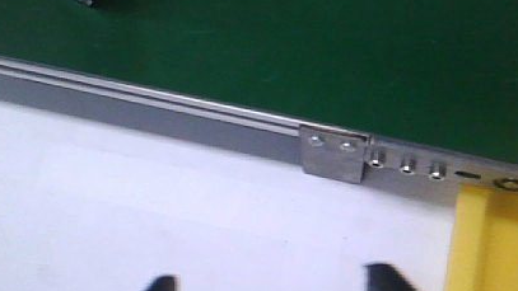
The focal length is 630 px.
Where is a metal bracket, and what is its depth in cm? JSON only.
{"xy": [331, 150], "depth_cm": 31.5}
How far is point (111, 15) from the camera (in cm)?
32.8
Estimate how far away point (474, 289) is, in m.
0.306
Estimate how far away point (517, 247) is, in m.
0.335
